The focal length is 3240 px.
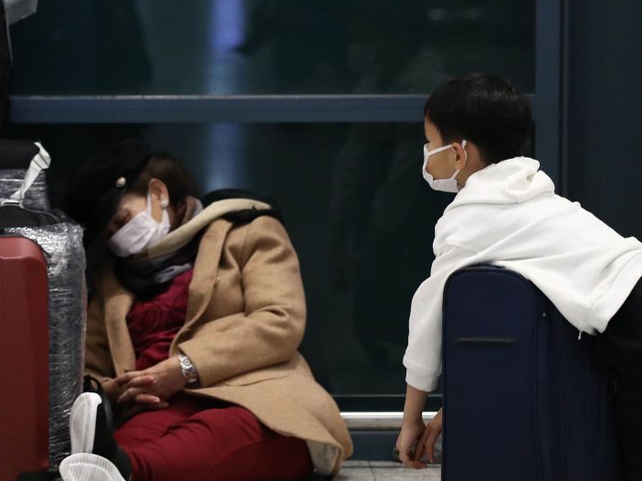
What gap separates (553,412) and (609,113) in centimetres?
292

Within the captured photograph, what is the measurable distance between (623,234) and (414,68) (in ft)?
2.50

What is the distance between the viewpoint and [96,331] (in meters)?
8.70

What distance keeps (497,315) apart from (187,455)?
156cm

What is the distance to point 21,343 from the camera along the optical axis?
24.4ft

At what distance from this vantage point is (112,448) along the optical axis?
7343mm

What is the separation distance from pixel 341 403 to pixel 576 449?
310cm

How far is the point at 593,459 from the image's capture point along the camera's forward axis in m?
6.44

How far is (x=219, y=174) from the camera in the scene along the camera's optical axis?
368 inches

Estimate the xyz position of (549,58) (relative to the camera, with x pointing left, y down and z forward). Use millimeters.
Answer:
(-637, -508, 9072)

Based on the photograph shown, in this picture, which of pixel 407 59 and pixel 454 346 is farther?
pixel 407 59

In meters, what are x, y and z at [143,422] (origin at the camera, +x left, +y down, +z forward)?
(0.44, 0.45, 8.11)

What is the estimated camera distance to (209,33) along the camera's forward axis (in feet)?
30.5

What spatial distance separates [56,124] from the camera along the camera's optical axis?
920 cm

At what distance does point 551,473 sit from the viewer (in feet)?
21.0

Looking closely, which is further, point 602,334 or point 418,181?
point 418,181

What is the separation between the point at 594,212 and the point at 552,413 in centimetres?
292

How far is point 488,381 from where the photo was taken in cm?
648

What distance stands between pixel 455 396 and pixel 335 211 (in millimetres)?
2914

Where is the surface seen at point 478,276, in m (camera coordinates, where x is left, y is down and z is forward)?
(-0.31, 0.07, 6.47)
